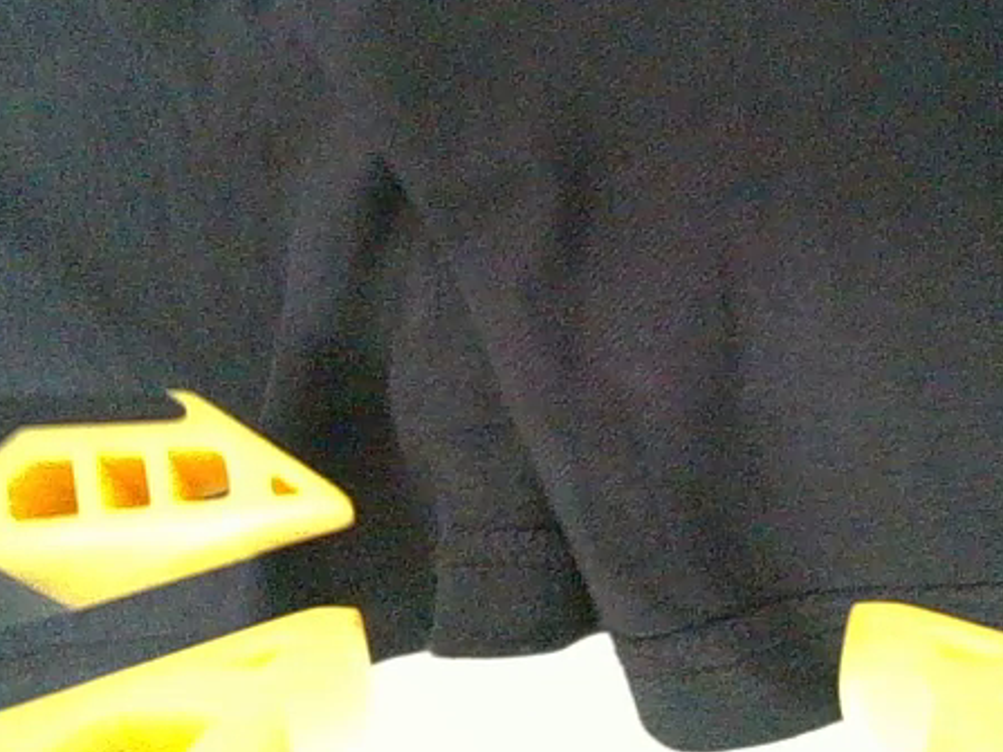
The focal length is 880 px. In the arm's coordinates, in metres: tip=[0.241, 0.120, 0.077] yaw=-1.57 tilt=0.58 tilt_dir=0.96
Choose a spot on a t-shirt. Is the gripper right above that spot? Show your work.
T-shirt: pixel (750, 205)
Going straight down, the gripper lands at: (783, 474)
Gap right in the picture ≈ -0.006 m
Gap up in the picture ≈ 0.046 m
Picture right, in the arm's axes = (cos(yaw), sin(yaw)) = (cos(-1.57), sin(-1.57)) = (0.001, -1.000)
Picture up, in the arm's axes = (-sin(yaw), cos(yaw)) = (1.000, 0.001)
Move = gap right × picture right + gap up × picture up = -0.006 × (0.001, -1.000) + 0.046 × (1.000, 0.001) = (0.046, 0.006) m
Goal = tip + move = (0.241, 0.120) + (0.046, 0.006) = (0.287, 0.126) m
Distance to move = √(0.046² + 0.006²) = 0.046 m
Lined up (within 0.02 m)? 0.046 ≥ 0.02, so no
